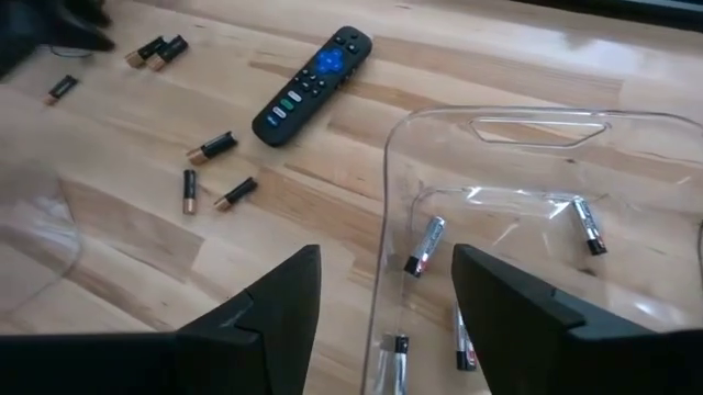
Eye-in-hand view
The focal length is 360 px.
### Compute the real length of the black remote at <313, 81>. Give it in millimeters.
142 mm.

